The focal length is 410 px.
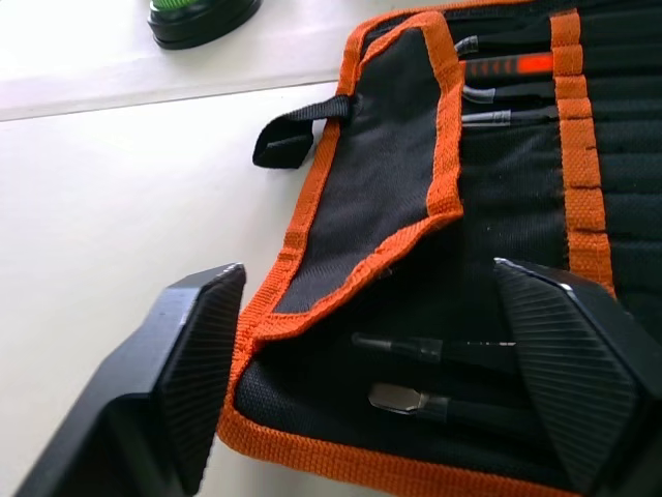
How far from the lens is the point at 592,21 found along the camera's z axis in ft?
0.50

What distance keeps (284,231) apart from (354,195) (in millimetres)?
32

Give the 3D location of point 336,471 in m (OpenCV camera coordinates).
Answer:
(0.001, 0.053, 0.093)

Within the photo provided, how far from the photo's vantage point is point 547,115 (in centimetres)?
13.7

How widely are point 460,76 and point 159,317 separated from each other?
0.449 ft

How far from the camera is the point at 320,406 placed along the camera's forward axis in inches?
3.98

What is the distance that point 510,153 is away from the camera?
0.420ft

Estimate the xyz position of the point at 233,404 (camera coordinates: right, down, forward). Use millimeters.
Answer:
(-26, 42, 106)

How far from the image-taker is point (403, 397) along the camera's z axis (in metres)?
0.10

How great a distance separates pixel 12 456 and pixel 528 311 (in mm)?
158

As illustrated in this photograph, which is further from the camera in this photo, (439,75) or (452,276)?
(439,75)

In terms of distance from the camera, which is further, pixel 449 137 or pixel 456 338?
pixel 449 137

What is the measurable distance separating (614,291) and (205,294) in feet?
0.32

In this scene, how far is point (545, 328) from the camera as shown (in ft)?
0.26

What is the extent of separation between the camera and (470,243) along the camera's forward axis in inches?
4.48

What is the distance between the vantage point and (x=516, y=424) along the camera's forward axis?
8.5 cm

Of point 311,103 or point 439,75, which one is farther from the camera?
point 311,103

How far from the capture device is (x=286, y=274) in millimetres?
129

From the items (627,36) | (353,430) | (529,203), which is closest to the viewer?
(353,430)

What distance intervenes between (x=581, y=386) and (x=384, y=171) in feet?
0.31

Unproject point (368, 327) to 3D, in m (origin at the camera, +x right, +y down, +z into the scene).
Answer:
(0.010, 0.022, 0.109)

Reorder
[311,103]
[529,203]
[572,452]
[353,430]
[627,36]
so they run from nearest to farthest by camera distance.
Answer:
[572,452]
[353,430]
[529,203]
[627,36]
[311,103]

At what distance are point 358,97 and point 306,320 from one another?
0.346 ft
